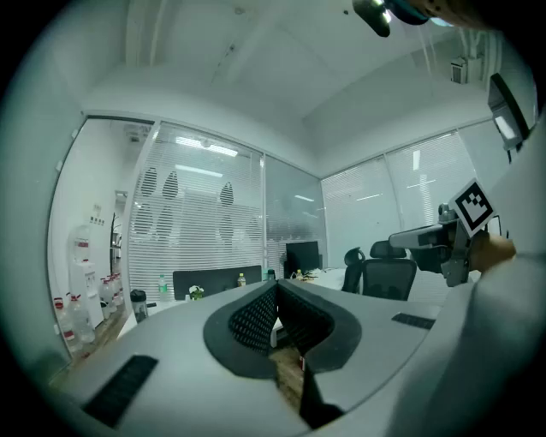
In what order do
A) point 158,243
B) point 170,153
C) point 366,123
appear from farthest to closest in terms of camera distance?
point 366,123 > point 170,153 > point 158,243

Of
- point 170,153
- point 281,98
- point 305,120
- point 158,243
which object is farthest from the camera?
point 305,120

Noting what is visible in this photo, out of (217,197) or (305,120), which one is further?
(305,120)

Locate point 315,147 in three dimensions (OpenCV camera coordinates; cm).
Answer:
(84.8, -142.0, 233.1)

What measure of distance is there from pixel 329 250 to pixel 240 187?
1.714 m

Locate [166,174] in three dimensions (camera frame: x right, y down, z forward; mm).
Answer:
(-925, -383, 905)

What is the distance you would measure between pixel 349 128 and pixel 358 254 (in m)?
2.075

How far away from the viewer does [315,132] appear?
2329mm

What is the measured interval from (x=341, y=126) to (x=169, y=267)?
3.105 m

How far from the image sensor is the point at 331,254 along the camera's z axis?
1990mm

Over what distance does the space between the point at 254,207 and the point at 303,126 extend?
7.253 ft

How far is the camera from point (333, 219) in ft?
6.689

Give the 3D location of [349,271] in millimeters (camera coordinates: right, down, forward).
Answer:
(720, 497, 1061)

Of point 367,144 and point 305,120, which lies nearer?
point 367,144

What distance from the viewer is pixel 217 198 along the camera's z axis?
46.19 inches

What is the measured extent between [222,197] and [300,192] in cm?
114.9

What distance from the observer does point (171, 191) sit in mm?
928

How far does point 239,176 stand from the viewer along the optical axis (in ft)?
4.376

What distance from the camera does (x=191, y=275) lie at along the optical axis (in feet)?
2.826

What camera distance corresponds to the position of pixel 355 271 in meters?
1.090

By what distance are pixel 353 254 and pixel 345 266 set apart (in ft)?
2.586

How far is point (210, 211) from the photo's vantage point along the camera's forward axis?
111.8cm

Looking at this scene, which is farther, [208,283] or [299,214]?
[299,214]
